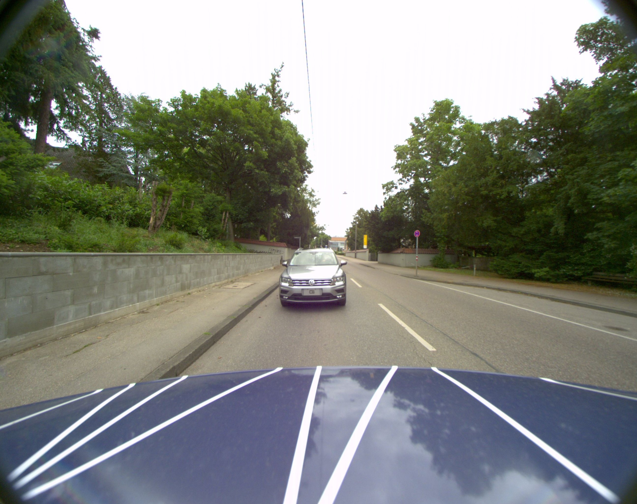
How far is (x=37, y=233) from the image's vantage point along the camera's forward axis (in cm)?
493

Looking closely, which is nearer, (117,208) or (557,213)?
(117,208)

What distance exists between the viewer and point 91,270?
3.81 meters

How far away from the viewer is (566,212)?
1232 centimetres

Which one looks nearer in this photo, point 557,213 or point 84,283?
point 84,283

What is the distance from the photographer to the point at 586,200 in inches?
359

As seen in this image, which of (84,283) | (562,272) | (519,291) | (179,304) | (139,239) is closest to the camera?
(84,283)

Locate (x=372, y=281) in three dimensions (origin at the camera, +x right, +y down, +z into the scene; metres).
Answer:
(2.75, 1.44, 11.72)

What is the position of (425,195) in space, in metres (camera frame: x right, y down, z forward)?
(10.49, -5.87, 22.24)

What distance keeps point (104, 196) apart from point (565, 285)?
68.6 feet

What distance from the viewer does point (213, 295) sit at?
24.0 feet

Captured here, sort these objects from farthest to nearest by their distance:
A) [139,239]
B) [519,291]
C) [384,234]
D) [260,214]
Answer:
[384,234], [260,214], [519,291], [139,239]

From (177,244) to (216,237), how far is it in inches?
195

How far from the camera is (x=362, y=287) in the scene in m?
9.81

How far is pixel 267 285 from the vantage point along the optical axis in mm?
9940

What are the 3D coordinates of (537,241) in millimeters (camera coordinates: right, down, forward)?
(12635, -734, 12981)

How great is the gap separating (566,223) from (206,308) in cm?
1802

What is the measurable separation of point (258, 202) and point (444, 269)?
1845cm

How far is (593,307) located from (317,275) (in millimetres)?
8856

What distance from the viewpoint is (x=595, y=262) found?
10.6m

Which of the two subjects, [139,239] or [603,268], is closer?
[139,239]

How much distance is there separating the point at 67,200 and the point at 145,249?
7.82 ft

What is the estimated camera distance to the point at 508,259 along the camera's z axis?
14.1 m
